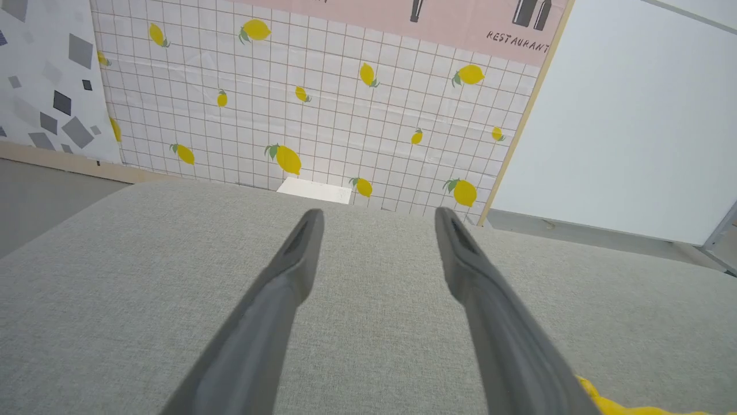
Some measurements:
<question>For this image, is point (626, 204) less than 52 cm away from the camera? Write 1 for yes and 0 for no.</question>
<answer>0</answer>
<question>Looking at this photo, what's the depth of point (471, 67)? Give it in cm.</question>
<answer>77.4 cm</answer>
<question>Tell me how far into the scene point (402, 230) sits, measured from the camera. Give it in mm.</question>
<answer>389 mm</answer>
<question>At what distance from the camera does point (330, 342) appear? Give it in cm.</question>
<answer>21.9 cm</answer>
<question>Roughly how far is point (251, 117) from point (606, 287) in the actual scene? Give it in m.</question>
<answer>0.920 m</answer>
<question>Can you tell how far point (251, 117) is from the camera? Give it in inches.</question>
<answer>34.3 in</answer>
